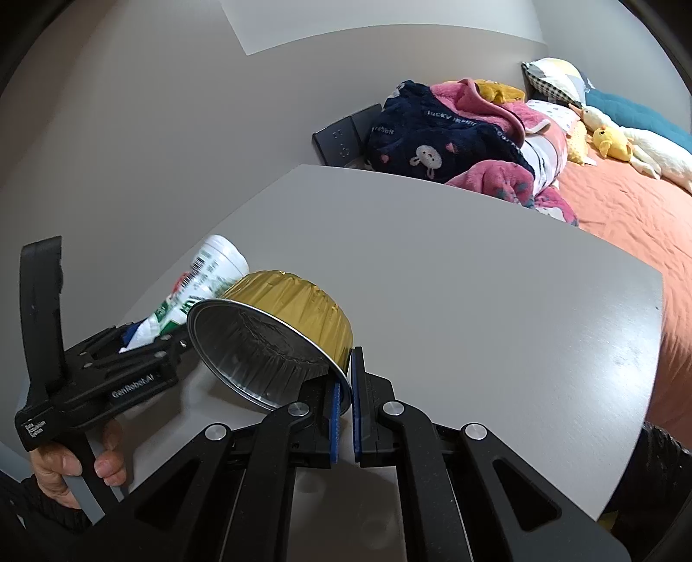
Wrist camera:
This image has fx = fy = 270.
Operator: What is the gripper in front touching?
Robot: A gold foil cup
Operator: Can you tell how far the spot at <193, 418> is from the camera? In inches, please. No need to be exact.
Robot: That's 6 inches.
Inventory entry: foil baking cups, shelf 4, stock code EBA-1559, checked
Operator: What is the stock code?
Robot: EBA-1559
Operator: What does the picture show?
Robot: Two black grippers work at a grey table with a gold foil cup and a white tube, with a bed and a pile of fabric in the background.
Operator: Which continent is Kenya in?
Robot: Kenya is in Africa.
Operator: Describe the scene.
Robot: A black gripper holds the rim of a gold foil cup with a silver inside over a plain grey table, while a second hand-held gripper is at the left beside a white tube with green markings. Behind the table are a dark blue and pink pile of clothes or blankets and a bed with an orange-pink sheet, pillows and soft toys. The walls are pale grey.
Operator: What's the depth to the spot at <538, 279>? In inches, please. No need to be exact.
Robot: It's about 5 inches away.
